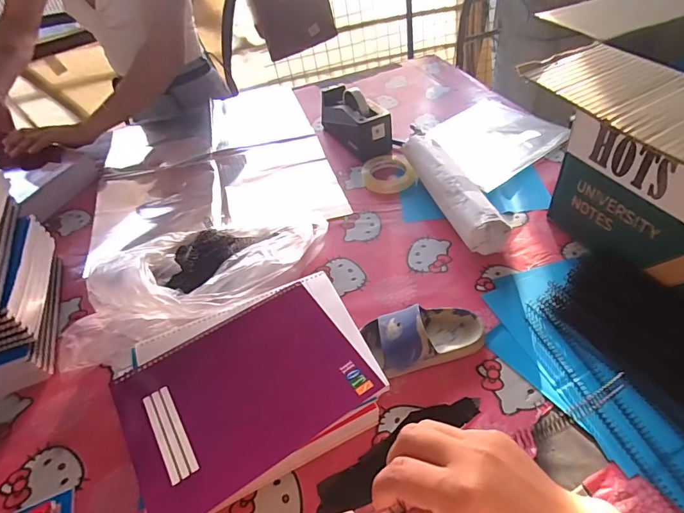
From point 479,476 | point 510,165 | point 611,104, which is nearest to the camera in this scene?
point 479,476

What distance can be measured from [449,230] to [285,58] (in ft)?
4.299

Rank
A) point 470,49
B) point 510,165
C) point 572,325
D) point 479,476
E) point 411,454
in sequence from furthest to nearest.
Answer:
point 470,49
point 510,165
point 572,325
point 411,454
point 479,476

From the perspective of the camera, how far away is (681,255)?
0.506 metres

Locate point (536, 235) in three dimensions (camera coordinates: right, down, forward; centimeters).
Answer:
(33.2, -3.7, 69.2)

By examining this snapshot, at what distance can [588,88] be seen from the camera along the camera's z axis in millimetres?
447

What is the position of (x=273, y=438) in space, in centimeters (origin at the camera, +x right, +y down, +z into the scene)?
(-7.1, 19.1, 45.5)

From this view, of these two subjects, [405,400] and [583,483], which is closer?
[583,483]

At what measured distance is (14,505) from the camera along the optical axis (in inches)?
19.76

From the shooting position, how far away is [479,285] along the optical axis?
63.4cm

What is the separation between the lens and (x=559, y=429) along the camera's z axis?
470 mm

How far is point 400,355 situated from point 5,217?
1.905 feet

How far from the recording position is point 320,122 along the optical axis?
3.467ft

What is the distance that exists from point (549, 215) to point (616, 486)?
424 millimetres

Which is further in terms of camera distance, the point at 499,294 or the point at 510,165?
the point at 510,165

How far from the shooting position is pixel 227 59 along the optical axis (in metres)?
1.671

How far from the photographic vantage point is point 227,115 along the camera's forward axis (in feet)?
3.652

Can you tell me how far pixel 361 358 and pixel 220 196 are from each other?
51.1cm

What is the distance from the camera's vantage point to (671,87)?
418mm

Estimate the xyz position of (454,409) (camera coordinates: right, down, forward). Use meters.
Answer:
(0.137, 0.186, 0.504)

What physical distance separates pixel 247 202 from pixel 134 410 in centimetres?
45.3

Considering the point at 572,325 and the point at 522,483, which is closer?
the point at 522,483

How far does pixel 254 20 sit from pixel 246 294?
1396mm
